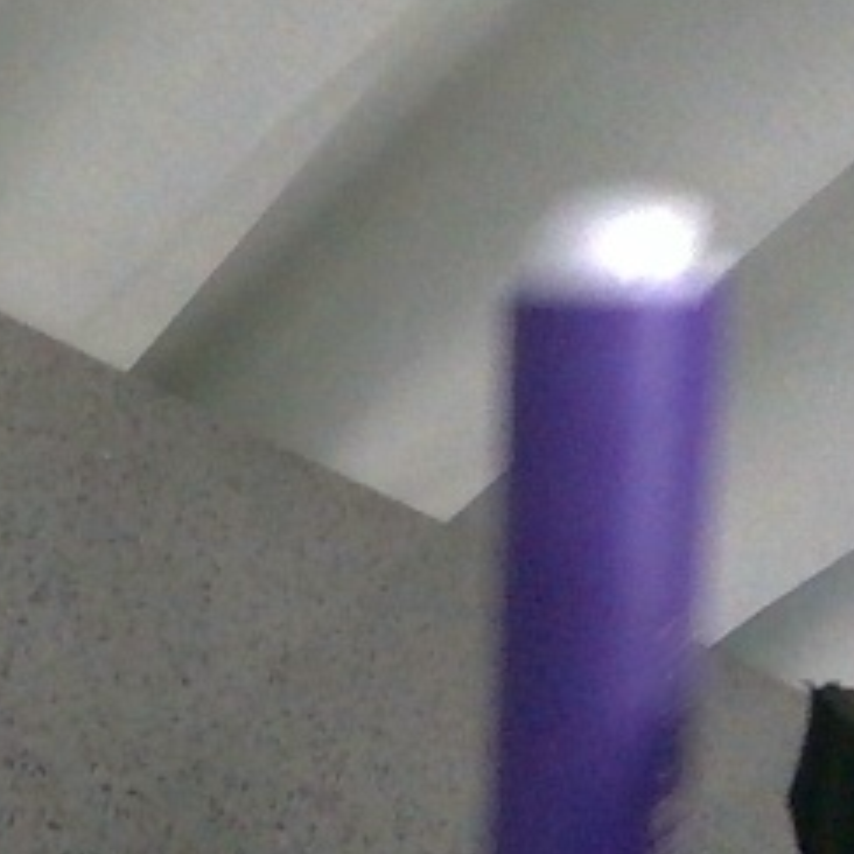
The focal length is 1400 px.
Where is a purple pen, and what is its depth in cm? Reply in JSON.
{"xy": [617, 306], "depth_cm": 9.2}
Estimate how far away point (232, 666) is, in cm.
37.3
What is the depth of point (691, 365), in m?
0.093
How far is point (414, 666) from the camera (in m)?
0.431
